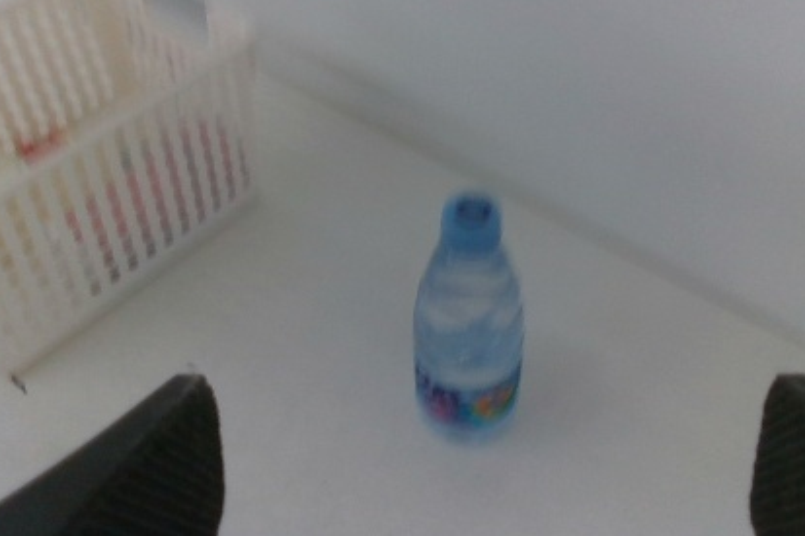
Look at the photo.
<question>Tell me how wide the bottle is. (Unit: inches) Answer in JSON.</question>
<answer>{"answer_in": 2.4}</answer>
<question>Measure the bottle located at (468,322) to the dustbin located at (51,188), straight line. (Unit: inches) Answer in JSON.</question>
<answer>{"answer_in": 10.2}</answer>
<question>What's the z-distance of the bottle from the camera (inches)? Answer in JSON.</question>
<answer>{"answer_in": 18.6}</answer>
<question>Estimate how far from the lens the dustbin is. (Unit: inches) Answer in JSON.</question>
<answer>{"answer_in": 20.6}</answer>
